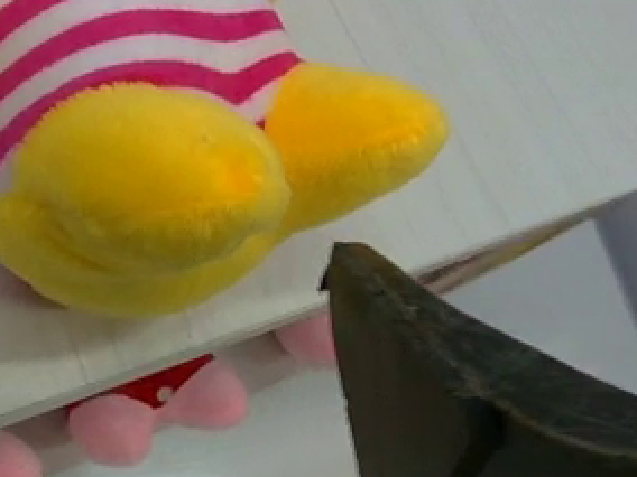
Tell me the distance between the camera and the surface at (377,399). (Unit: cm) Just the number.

12

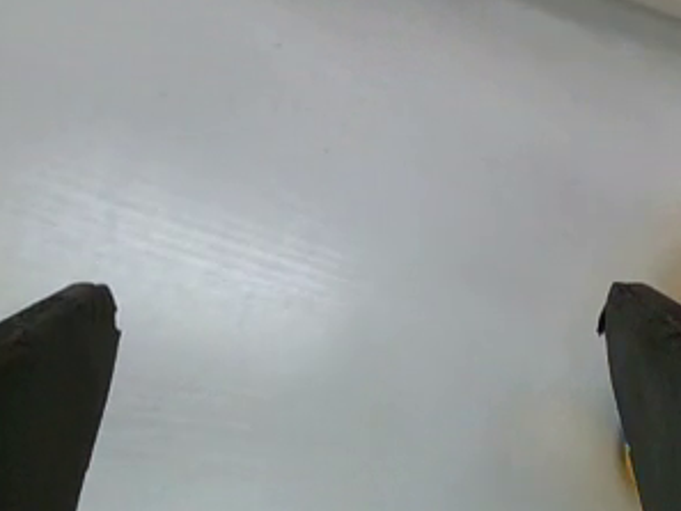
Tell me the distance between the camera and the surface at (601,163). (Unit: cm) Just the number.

46

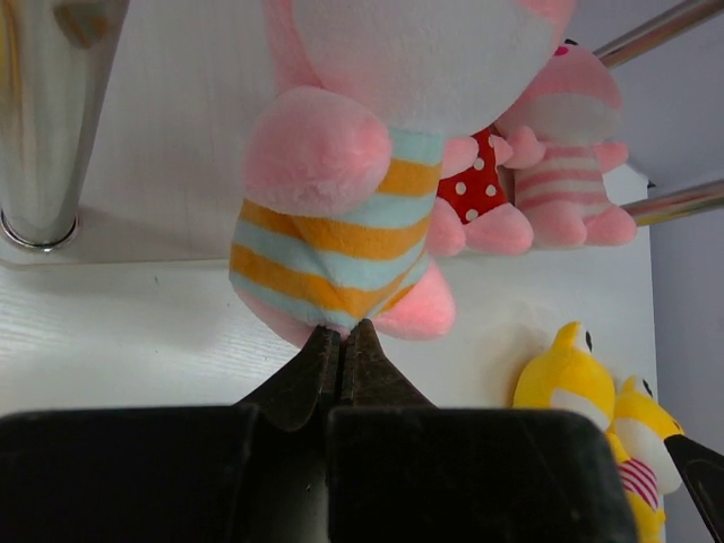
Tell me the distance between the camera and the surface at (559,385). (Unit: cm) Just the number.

41

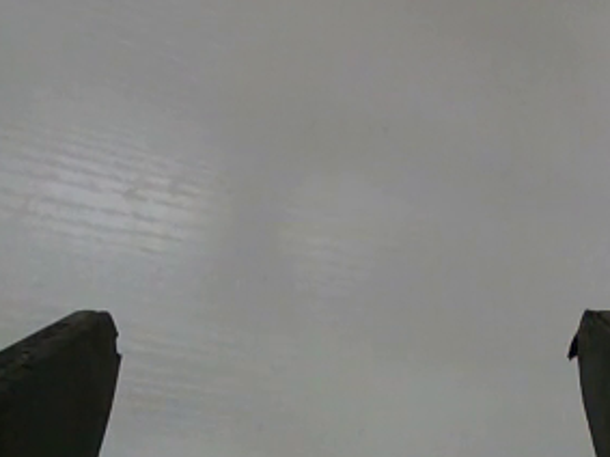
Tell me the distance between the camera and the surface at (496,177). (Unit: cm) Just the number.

39

